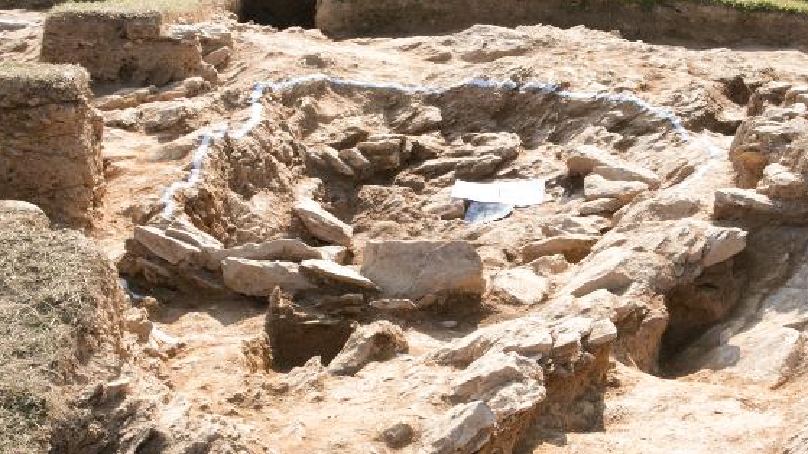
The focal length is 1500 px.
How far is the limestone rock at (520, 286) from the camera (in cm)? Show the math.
Endpoints: (490, 284), (550, 288)
Actual size: about 32.9 cm
Apparent size = sqrt((550 - 490)^2 + (288 - 284)^2) = 60 px
Distance = focal length * actual size / apparent size = 1500 * 32.9 / 60 = 822.5 cm
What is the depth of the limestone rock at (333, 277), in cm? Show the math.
Endpoints: (300, 268), (373, 282)
Actual size: about 40.4 cm
Apparent size = sqrt((373 - 300)^2 + (282 - 268)^2) = 74 px
Distance = focal length * actual size / apparent size = 1500 * 40.4 / 74 = 818.9 cm
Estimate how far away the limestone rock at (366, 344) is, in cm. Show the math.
Endpoints: (326, 369), (403, 335)
Actual size: about 41.2 cm
Apparent size = sqrt((403 - 326)^2 + (369 - 335)^2) = 84 px
Distance = focal length * actual size / apparent size = 1500 * 41.2 / 84 = 735.7 cm
